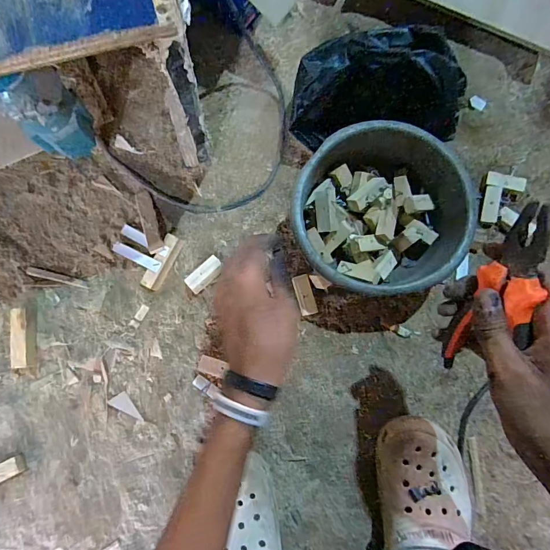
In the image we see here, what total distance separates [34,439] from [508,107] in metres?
0.79

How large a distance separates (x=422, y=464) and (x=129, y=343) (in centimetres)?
37.9

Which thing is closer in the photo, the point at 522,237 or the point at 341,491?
the point at 522,237

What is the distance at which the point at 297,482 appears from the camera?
47.3cm

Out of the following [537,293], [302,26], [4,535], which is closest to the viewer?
[537,293]

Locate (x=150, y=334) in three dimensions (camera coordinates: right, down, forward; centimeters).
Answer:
(-16.2, 7.8, 49.2)

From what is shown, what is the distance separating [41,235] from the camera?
0.52 m

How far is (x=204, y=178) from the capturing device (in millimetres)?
539

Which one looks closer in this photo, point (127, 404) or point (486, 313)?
point (486, 313)

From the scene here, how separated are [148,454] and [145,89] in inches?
19.85

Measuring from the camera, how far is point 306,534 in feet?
1.52

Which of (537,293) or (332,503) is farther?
(332,503)

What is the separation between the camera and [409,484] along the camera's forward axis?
0.43m

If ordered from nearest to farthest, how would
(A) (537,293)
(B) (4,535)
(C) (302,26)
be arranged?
1. (A) (537,293)
2. (B) (4,535)
3. (C) (302,26)

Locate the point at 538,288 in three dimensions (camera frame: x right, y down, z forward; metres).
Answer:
(0.190, 0.010, 0.285)

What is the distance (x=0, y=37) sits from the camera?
10.95 inches

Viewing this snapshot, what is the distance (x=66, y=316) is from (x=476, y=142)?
0.62m

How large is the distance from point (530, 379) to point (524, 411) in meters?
0.02

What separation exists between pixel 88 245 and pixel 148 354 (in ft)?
0.56

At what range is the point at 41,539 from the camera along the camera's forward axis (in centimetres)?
45.6

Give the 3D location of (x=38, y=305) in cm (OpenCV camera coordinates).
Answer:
(-31.6, 4.2, 50.4)

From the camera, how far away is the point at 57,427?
484 mm

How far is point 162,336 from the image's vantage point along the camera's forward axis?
49.4 cm
